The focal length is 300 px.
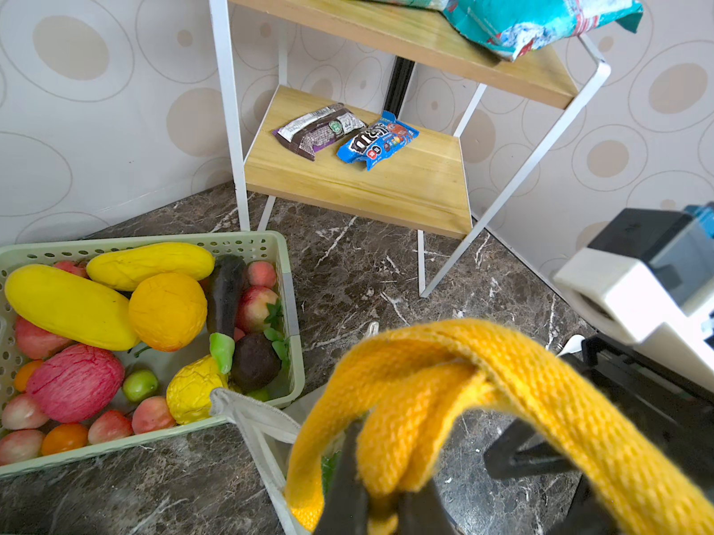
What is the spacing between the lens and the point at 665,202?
43.6 centimetres

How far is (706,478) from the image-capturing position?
0.339 ft

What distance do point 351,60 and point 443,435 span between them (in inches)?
25.70

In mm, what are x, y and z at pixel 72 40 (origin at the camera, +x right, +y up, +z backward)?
(-290, 218, -332)

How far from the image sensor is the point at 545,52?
269mm

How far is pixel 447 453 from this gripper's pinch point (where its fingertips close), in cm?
36.6

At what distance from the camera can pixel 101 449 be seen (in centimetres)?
27.2

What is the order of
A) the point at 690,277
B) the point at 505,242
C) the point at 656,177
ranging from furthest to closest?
the point at 505,242, the point at 656,177, the point at 690,277

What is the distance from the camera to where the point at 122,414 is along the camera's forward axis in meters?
0.33

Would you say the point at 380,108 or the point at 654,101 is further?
the point at 380,108

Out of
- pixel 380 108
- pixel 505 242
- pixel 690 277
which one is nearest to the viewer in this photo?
pixel 690 277

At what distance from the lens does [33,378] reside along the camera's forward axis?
12.12 inches

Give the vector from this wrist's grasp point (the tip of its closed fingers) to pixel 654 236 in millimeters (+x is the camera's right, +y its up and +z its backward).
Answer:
(107, 62, -11)

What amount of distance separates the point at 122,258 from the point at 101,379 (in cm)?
11.7

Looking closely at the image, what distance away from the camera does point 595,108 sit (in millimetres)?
450

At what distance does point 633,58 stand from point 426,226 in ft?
1.25

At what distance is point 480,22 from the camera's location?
229mm

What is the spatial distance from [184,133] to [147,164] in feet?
0.22

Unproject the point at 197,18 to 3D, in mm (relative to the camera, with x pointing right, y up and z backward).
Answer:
(-193, 286, -385)

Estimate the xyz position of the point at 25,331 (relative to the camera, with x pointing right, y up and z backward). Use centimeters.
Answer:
(-33.8, -6.1, -33.6)

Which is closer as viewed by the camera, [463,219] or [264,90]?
[463,219]

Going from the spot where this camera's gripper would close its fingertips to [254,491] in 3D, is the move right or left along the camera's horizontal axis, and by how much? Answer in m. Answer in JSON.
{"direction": "left", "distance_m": 0.117}

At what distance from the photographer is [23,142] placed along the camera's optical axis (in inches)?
14.33

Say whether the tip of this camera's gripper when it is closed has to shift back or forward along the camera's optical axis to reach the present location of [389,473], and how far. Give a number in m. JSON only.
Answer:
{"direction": "back", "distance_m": 0.031}

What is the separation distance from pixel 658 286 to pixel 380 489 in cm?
12.1

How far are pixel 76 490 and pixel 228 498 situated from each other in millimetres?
143

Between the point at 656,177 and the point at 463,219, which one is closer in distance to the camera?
the point at 463,219
